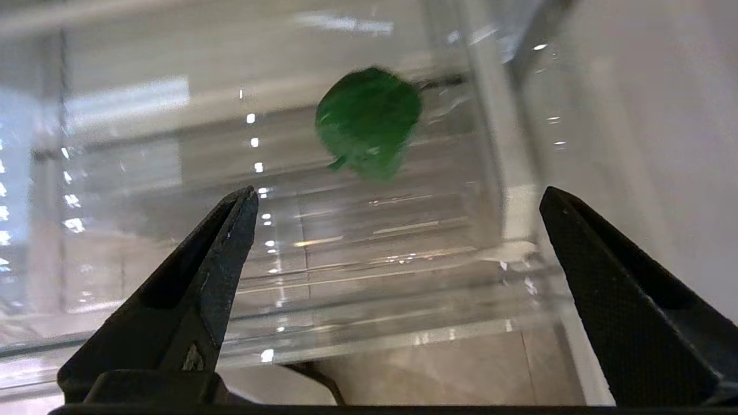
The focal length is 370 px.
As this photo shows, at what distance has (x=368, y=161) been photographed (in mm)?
260

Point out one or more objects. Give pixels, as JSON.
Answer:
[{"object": "pepper", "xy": [369, 121]}]
